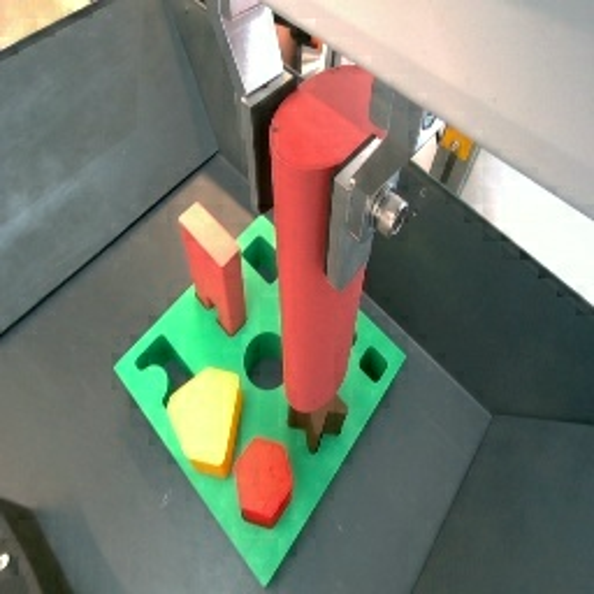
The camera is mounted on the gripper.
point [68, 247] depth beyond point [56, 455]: 84 mm
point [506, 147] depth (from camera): 66 mm
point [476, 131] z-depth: 68 mm
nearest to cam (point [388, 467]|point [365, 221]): Point [365, 221]
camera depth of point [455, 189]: 431 mm
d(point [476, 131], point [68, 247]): 533 mm
